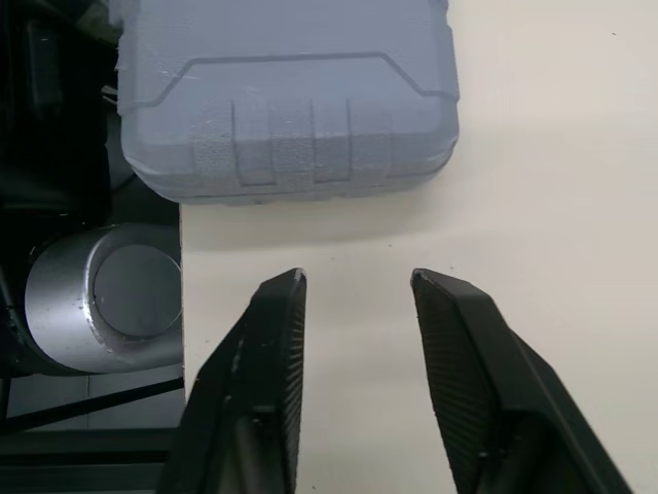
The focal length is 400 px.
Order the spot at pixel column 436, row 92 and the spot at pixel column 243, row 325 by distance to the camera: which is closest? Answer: the spot at pixel column 243, row 325
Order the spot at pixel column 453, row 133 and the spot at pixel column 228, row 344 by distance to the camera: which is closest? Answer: the spot at pixel column 228, row 344
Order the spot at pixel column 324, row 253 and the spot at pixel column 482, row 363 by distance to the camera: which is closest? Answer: the spot at pixel column 482, row 363
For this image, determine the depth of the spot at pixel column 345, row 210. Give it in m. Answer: 0.184 m
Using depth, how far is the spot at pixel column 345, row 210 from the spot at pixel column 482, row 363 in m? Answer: 0.129 m
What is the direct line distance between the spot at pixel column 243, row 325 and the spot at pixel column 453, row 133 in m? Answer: 0.104 m
